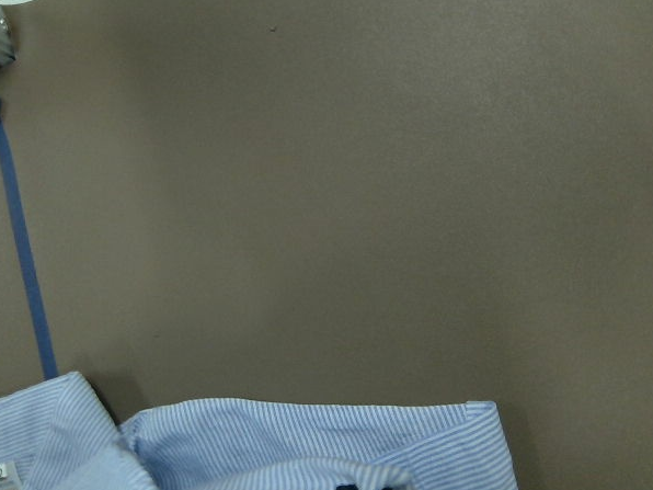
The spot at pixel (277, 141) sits 262 mm from the camera.
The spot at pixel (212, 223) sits 269 mm from the camera.
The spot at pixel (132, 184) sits 283 mm from the camera.
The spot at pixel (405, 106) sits 244 mm from the camera.
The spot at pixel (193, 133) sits 275 mm from the camera.
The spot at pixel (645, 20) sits 219 mm from the camera.
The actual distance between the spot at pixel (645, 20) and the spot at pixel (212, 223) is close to 222 mm.
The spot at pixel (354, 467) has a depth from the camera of 181 mm.
